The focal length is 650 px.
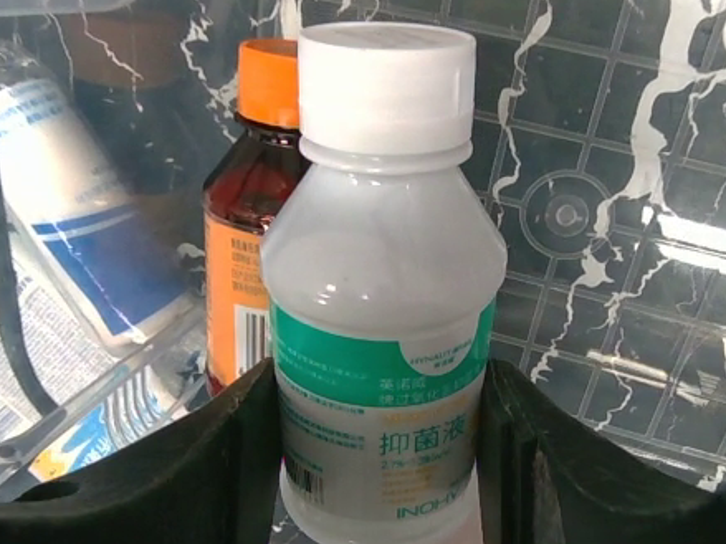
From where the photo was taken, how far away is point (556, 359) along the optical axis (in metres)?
0.197

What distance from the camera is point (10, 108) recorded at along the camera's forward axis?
193 mm

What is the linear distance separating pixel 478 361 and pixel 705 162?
9.0 cm

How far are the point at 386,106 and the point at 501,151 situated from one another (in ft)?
0.285

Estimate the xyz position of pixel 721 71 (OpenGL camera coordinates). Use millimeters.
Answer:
(87, 49, -152)

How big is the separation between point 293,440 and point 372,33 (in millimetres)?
76

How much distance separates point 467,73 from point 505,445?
60mm

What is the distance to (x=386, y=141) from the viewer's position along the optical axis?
0.100 m

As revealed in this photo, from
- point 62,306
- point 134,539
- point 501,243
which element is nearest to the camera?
point 134,539

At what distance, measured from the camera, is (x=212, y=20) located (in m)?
0.190

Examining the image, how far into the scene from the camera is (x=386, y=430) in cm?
11.6

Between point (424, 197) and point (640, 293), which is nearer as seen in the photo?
point (424, 197)

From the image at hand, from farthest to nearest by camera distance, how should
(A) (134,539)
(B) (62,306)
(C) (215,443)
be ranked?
(B) (62,306)
(C) (215,443)
(A) (134,539)

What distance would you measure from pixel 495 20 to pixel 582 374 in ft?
0.348

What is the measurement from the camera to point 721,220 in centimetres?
16.5

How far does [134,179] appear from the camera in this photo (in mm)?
220

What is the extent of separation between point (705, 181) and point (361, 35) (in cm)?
10.6

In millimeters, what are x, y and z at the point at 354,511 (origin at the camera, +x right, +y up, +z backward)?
(-2, -47, -125)

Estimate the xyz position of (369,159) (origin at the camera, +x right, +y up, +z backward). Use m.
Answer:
(0.001, 0.017, -0.102)

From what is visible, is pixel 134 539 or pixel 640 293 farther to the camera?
pixel 640 293

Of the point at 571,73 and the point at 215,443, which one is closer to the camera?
the point at 215,443

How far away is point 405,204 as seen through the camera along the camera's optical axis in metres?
0.104

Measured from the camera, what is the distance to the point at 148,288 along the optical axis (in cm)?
20.8
